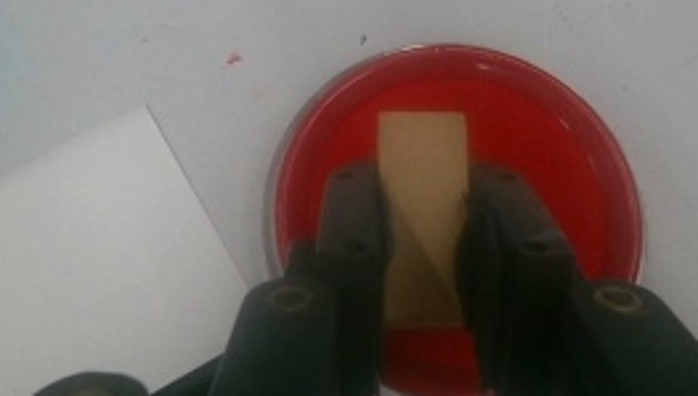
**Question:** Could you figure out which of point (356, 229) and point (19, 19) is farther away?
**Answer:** Point (19, 19).

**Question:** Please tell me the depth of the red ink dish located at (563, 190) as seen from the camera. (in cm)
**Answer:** About 12.2 centimetres.

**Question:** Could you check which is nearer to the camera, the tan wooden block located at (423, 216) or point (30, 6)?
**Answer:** The tan wooden block located at (423, 216).

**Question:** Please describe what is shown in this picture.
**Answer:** A dark gripper holds a tan rectangular block over a round red dish on a pale surface, with a white sheet lying to the left.

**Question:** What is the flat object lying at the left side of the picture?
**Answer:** A plain white sheet

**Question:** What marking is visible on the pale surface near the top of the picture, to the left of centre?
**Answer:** A small red smudge

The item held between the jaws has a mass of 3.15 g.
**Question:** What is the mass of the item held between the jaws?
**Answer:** The item held between the jaws has a mass of 3.15 g.

